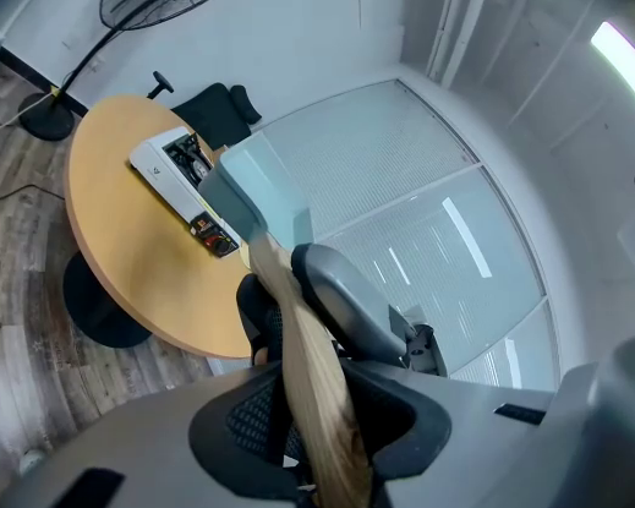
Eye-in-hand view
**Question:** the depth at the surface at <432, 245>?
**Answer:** 0.972 m

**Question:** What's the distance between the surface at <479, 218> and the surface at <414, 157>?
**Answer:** 0.579 m

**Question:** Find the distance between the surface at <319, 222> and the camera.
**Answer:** 1.064 m

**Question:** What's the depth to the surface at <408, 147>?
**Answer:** 1.116 m

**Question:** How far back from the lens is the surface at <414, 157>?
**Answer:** 1.095 m

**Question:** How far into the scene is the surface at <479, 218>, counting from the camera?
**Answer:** 0.967 m

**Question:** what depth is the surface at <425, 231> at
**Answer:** 0.993 m

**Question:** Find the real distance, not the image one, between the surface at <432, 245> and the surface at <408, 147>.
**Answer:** 0.695 m

